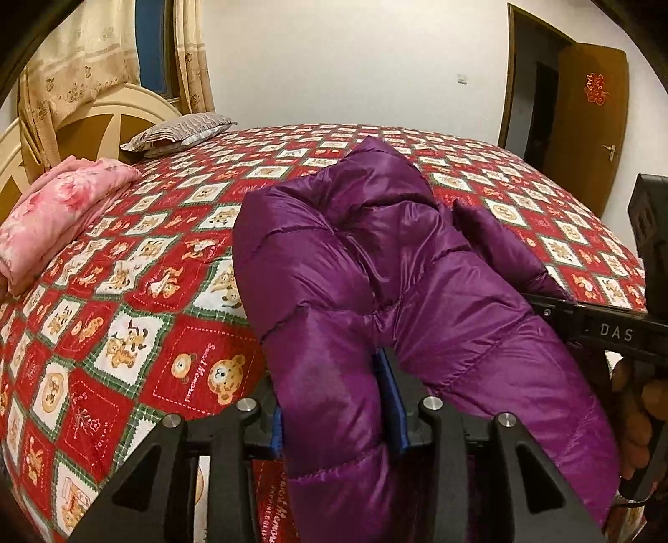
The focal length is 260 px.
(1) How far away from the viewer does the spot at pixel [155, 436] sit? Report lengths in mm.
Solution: 51 millimetres.
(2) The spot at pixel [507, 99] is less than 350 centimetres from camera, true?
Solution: Yes.
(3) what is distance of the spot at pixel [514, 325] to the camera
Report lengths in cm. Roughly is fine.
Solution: 11 centimetres.
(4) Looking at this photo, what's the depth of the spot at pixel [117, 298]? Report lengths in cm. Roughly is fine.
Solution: 22 centimetres.
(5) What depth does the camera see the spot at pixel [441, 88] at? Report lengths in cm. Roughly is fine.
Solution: 148 centimetres.
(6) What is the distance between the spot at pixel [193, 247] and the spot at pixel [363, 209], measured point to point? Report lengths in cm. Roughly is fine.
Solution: 26 centimetres.
